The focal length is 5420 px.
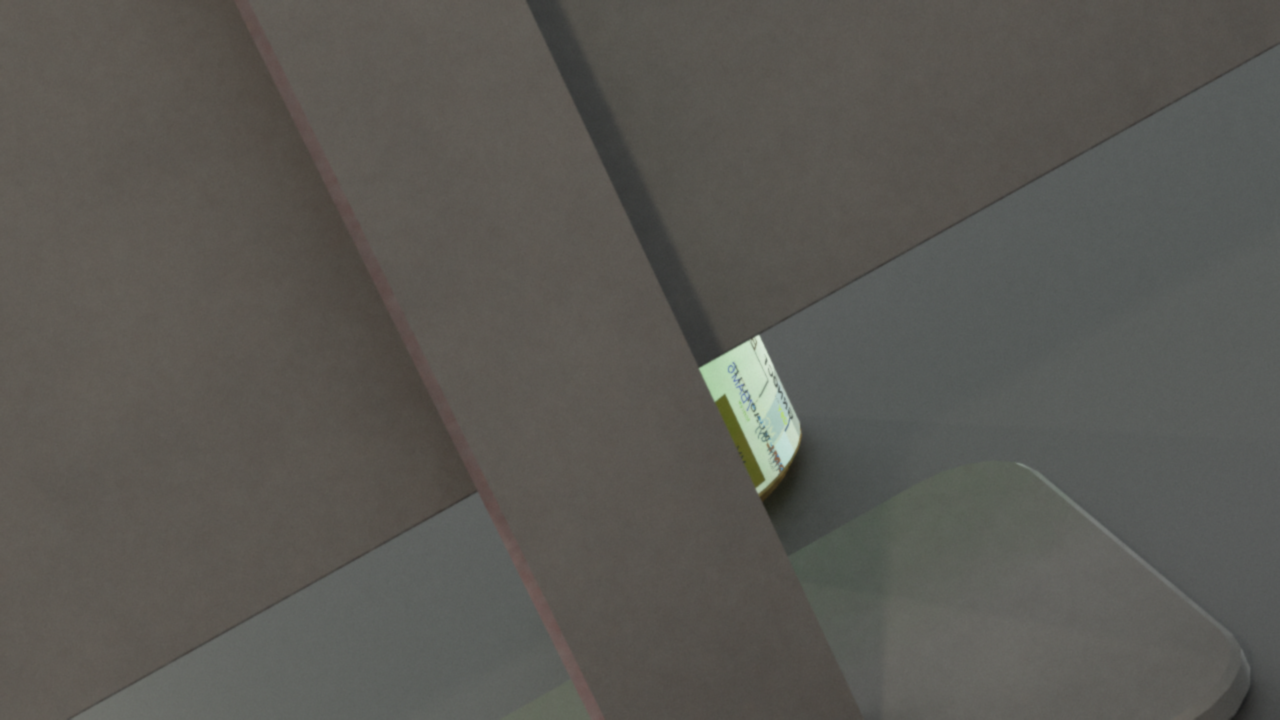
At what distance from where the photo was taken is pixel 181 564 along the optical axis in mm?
1236

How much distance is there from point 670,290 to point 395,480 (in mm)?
77

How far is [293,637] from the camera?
148.2 cm

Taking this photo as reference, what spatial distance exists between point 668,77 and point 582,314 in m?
0.060

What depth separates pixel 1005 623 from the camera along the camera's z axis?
51.48 inches

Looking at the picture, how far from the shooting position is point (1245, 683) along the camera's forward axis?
4.104 feet

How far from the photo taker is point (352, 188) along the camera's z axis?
3.913 feet

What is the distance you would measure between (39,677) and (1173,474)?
301mm

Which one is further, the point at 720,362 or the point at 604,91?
the point at 720,362

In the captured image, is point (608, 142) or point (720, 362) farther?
point (720, 362)

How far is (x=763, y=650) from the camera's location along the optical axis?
126.0 cm

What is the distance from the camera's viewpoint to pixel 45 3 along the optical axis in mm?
1185

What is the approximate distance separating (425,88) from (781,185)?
104 mm

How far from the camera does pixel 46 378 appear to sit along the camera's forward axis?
121.2 cm

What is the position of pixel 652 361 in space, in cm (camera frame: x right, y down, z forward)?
(0.3, 0.0, 122.8)

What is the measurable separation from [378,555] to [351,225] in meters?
0.305

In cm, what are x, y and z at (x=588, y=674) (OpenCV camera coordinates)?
(-1.2, 7.2, 124.7)

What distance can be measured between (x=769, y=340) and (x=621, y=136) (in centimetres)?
28.9

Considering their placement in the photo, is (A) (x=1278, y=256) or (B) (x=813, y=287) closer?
(B) (x=813, y=287)

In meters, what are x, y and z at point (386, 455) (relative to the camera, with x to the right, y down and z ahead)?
(-0.058, 0.022, 1.244)

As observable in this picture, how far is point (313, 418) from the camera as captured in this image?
48.62 inches
